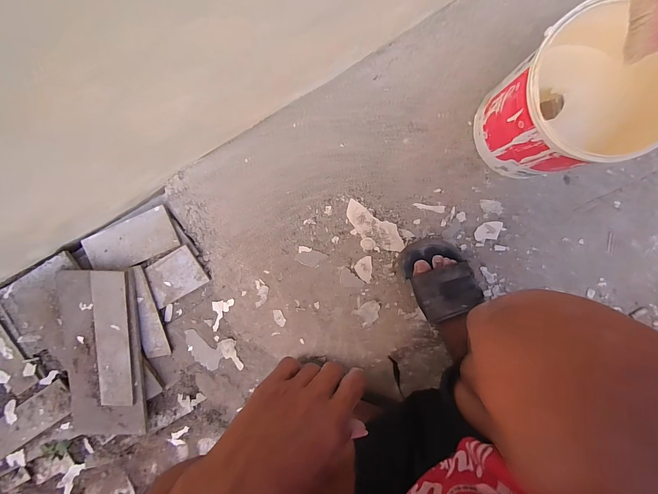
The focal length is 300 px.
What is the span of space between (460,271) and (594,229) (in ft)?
0.881

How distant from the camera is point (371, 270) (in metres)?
0.576

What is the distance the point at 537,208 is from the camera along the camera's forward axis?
0.538m

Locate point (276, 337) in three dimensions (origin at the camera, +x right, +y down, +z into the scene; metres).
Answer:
(-0.107, 0.184, 0.608)

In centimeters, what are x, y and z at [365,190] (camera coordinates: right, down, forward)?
(6.9, -10.7, 56.3)

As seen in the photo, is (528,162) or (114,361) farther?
(114,361)

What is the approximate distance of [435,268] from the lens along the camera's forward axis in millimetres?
513

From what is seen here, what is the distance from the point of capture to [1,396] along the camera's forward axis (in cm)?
67.8

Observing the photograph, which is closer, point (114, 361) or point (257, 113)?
point (257, 113)

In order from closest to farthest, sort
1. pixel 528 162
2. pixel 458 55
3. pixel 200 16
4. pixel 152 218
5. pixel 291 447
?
pixel 291 447, pixel 200 16, pixel 528 162, pixel 458 55, pixel 152 218

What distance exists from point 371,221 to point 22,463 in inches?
37.90

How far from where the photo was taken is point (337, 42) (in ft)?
1.580

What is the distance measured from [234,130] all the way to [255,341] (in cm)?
41.8

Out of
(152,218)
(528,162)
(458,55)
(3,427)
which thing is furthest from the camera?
(3,427)

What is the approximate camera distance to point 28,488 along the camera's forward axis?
720mm

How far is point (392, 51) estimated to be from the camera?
53.8 cm

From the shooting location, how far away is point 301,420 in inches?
8.22

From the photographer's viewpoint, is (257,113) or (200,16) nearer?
(200,16)

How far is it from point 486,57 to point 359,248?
40.1cm

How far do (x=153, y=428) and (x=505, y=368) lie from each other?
78.3 centimetres

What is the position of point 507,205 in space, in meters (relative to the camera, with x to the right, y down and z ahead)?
(0.323, -0.076, 0.542)

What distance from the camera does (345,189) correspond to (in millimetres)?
567

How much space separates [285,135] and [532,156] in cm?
40.4
